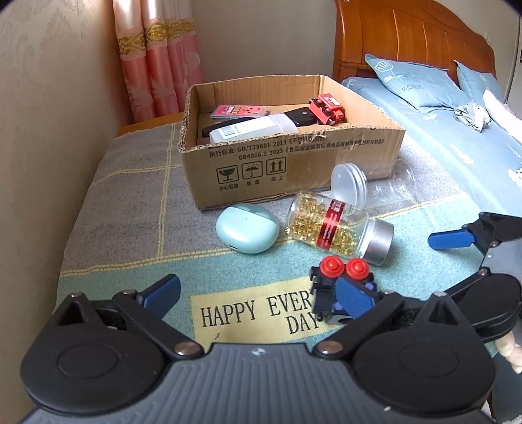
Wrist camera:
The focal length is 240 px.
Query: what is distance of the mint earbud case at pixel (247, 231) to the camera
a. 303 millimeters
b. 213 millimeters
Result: b
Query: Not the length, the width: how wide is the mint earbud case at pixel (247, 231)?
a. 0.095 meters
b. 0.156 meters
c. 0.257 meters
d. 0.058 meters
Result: d
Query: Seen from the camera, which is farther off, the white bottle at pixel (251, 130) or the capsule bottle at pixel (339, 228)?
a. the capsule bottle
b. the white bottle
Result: b
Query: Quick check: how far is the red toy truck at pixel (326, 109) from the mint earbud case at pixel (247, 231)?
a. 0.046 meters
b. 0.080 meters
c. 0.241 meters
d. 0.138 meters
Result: c
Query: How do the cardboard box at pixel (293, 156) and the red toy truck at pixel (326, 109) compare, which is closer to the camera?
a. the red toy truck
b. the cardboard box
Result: b
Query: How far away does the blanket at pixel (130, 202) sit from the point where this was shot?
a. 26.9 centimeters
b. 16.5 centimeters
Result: a
